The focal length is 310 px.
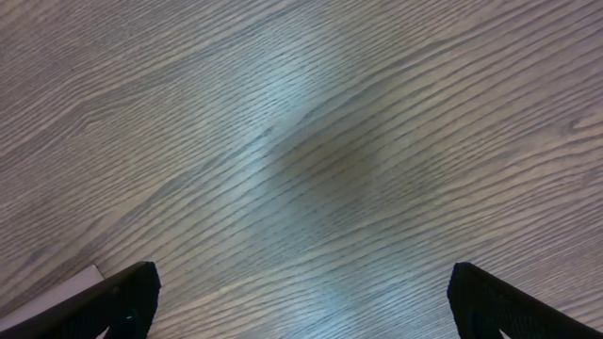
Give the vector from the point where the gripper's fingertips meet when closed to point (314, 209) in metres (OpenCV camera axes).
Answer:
(0.015, 0.004, 0.196)

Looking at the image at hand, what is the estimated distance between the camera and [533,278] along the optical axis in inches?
11.55

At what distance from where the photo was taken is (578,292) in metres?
0.29

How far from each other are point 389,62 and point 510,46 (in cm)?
10.4

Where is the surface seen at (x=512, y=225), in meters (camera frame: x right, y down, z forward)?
(0.202, 0.054, 0.286)

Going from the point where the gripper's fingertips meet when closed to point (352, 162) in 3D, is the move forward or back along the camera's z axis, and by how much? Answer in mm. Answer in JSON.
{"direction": "forward", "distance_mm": 188}

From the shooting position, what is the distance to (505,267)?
0.961ft

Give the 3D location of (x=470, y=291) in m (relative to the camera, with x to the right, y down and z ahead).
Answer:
(0.047, 0.034, 0.083)

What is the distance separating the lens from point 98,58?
275mm

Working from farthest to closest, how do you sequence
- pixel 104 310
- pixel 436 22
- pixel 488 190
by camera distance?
pixel 488 190 > pixel 436 22 > pixel 104 310

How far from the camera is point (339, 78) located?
27.1 cm

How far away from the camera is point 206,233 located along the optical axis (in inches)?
11.73

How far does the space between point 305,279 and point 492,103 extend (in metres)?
0.24

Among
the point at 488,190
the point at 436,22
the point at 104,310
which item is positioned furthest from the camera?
the point at 488,190

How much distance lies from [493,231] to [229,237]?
0.25 m

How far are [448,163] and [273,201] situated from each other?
0.541 ft

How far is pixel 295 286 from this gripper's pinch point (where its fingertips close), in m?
0.23

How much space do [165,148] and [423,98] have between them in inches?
9.48

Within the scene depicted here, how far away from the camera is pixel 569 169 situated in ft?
0.91

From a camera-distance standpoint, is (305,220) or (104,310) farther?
(305,220)

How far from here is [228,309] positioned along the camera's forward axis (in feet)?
1.02

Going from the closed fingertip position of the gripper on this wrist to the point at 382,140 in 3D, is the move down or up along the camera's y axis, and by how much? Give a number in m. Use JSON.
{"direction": "up", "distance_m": 0.060}

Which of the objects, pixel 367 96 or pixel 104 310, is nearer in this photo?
pixel 104 310

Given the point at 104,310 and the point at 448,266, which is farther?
the point at 448,266

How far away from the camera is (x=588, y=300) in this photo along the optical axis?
0.29 m

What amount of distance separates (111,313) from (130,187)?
24.9cm

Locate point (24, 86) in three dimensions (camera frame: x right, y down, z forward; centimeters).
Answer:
(-25.5, -7.6, 28.1)
